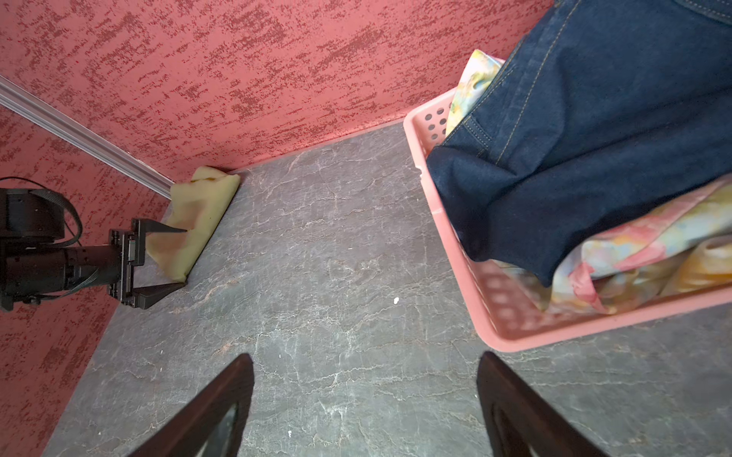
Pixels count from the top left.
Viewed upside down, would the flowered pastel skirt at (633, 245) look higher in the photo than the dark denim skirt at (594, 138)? yes
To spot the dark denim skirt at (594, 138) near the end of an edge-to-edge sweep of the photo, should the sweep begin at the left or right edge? left
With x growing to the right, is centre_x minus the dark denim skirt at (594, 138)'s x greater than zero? no
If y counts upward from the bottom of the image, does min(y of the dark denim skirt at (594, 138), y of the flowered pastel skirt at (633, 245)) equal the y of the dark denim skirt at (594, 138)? no
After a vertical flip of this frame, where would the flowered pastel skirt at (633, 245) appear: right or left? right
